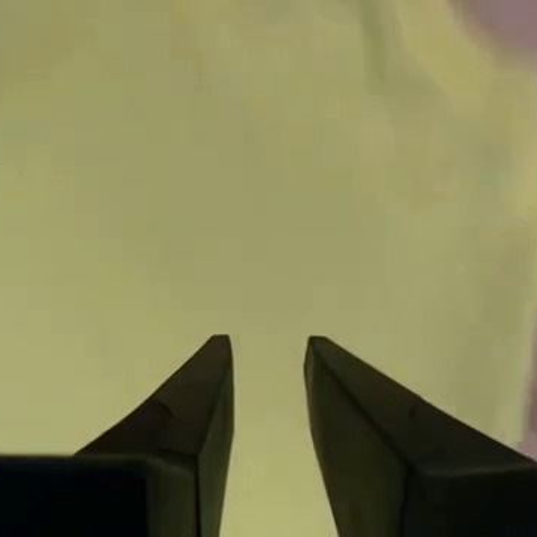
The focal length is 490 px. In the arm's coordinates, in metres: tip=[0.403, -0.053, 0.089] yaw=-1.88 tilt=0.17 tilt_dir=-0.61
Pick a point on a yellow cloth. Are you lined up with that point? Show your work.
Yellow cloth: at (70, 184)
Where the gripper would land: (234, 268)
Error right in the picture ≈ -0.067 m
Error up in the picture ≈ 0.035 m
Picture right, in the arm's axes = (cos(yaw), sin(yaw)) = (cos(-1.88), sin(-1.88)) = (-0.304, -0.953)
Picture up, in the arm's axes = (-sin(yaw), cos(yaw)) = (0.953, -0.304)
Move = error right × picture right + error up × picture up = -0.067 × (-0.304, -0.953) + 0.035 × (0.953, -0.304) = (0.054, 0.053) m
Goal = tip + move = (0.403, -0.053) + (0.054, 0.053) = (0.457, 0.000) m
Length of the move = √(0.054² + 0.053²) = 0.076 m
Lined up (within 0.02 m)? 0.076 ≥ 0.02, so no
